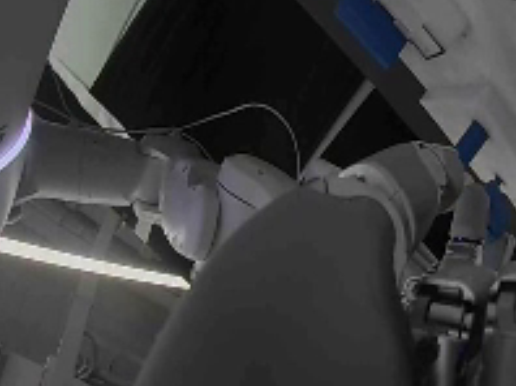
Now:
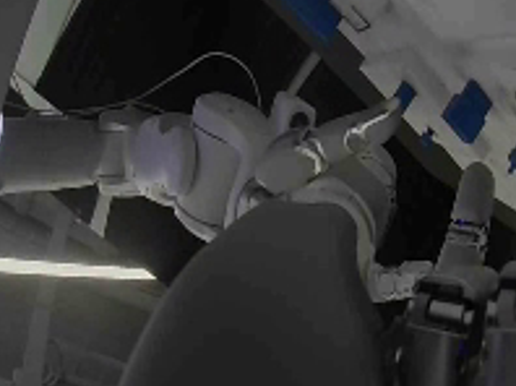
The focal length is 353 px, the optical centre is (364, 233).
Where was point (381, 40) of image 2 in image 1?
[452, 71]
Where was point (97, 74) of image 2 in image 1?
[151, 83]
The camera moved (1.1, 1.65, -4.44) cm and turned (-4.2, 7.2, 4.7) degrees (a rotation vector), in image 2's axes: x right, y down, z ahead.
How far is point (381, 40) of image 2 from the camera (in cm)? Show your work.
In image 1: (452, 71)
Lens distortion: too large to triangulate
Depth ≈ 30.2 cm
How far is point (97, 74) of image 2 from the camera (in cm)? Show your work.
In image 1: (151, 83)
Lens distortion: too large to triangulate
Depth ≈ 119.9 cm
